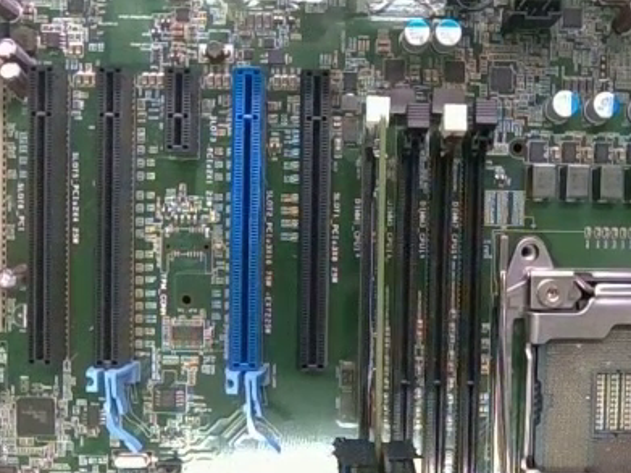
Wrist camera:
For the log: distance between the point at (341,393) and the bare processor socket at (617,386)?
I get 8.7 centimetres.
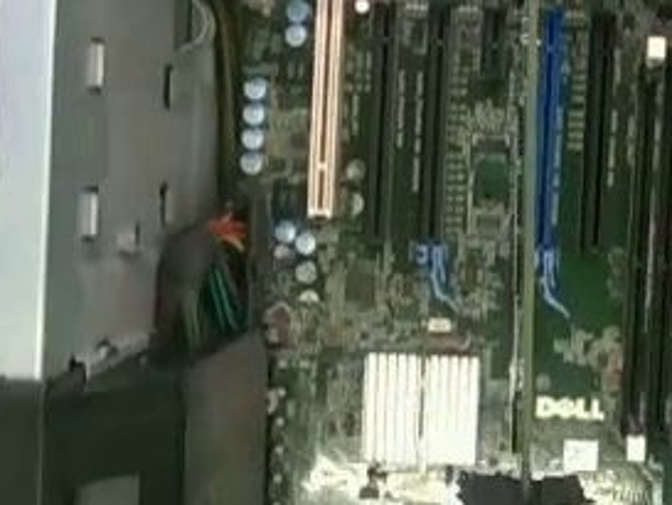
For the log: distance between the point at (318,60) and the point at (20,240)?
I get 15.0 centimetres.
